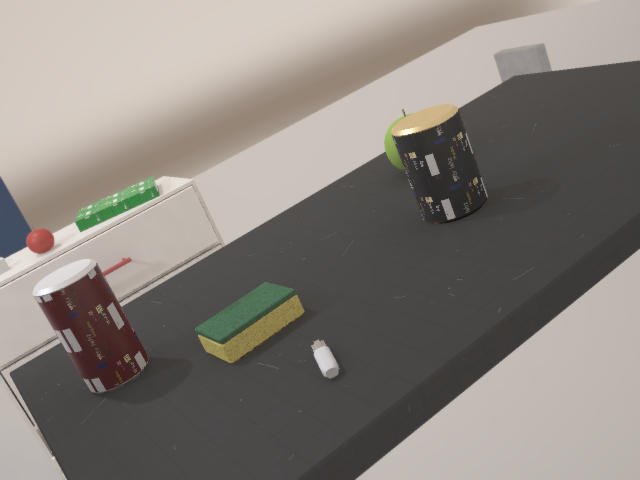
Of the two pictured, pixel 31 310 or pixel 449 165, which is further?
pixel 31 310

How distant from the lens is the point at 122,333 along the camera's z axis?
0.718 metres

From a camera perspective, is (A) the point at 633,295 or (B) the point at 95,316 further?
(A) the point at 633,295

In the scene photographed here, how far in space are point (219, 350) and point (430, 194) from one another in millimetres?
272

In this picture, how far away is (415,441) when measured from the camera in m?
1.660

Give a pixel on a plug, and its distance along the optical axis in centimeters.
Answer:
[325,359], 58.9 centimeters

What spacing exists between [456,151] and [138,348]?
1.242 feet

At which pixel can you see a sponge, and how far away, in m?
(249, 321), 0.678 m

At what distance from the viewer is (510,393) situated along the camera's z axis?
1683 mm

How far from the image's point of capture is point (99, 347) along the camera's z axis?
2.307 ft

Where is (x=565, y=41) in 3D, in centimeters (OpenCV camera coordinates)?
(158.7, -128.3, 473.5)

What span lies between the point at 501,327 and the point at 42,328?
1.348 m

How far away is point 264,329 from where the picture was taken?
0.687 meters

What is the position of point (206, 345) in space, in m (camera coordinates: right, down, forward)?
(-0.109, 0.102, 0.705)

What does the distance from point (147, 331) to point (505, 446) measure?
3.167ft

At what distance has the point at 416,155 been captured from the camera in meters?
0.752

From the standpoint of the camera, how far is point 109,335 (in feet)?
2.318

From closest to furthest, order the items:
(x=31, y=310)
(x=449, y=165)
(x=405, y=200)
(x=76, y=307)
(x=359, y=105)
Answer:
(x=76, y=307) < (x=449, y=165) < (x=405, y=200) < (x=31, y=310) < (x=359, y=105)

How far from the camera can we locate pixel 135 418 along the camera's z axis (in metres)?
0.651
